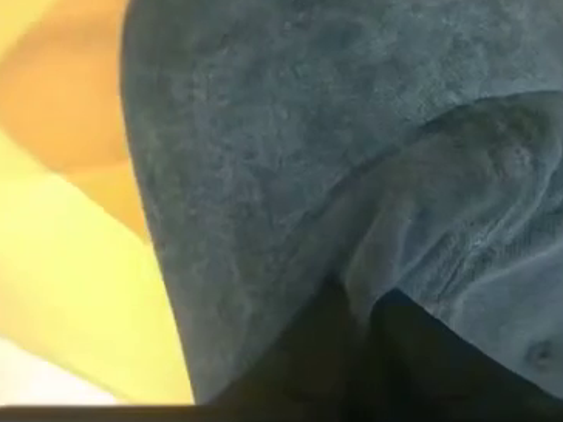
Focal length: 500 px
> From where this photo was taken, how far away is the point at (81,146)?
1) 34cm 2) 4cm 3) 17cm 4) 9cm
3)
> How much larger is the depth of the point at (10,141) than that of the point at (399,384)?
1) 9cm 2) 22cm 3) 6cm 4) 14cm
1)
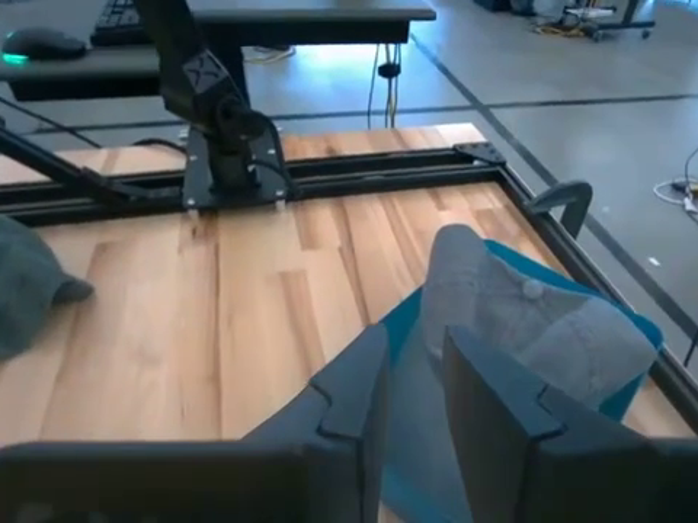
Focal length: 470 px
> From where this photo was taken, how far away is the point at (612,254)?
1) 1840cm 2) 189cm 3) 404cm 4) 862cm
2)
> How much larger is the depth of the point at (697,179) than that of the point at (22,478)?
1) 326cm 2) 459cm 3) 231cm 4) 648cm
3)
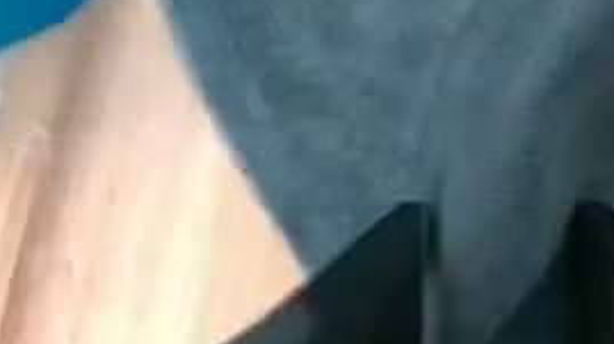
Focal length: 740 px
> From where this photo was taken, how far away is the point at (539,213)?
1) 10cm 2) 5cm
1)
